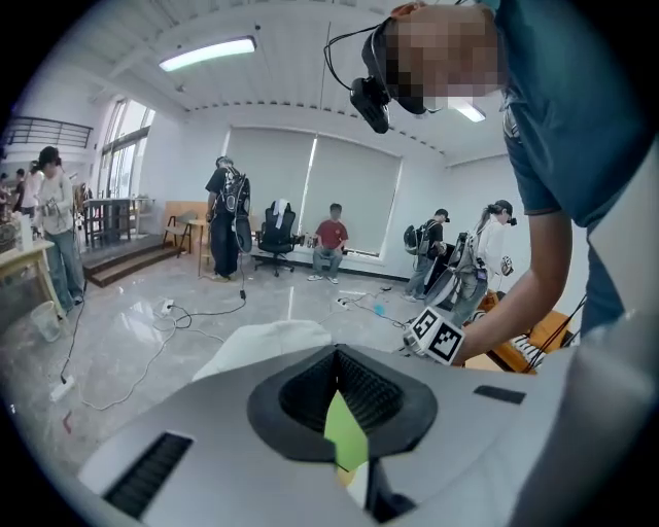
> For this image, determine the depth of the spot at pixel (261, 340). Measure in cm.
I'd say 45.7 centimeters.
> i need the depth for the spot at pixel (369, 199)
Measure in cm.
I'd estimate 271.1 centimeters.
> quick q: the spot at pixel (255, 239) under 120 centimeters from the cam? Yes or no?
No
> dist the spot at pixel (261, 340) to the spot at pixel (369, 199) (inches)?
Best guess: 112.4 inches.
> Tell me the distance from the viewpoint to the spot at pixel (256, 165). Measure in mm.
Approximately 2313 millimeters.
